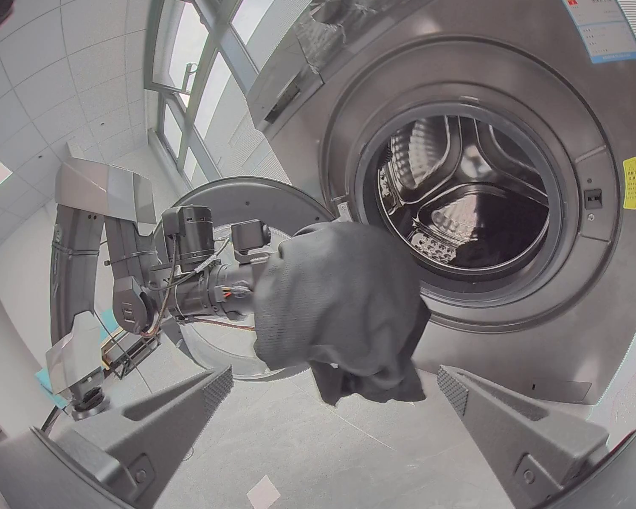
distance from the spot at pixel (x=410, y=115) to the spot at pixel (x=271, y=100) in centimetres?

25.4 cm

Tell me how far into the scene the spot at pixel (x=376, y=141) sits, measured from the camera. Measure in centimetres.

28.5 cm

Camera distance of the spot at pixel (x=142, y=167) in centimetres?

304.2 cm

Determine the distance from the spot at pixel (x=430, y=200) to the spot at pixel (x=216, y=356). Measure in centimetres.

66.0 cm

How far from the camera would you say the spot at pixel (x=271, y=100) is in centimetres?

34.8 cm

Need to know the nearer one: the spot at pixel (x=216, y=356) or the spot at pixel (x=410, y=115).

The spot at pixel (x=410, y=115)

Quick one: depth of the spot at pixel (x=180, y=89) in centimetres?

183.5 cm

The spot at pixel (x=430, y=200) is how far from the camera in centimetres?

56.3 cm

